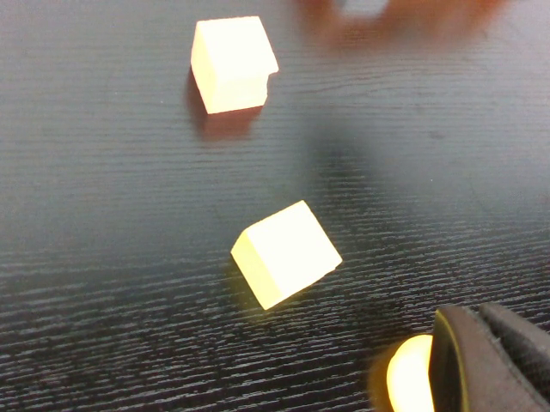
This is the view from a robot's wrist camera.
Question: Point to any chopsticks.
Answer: not visible

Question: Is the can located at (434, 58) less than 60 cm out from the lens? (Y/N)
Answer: not visible

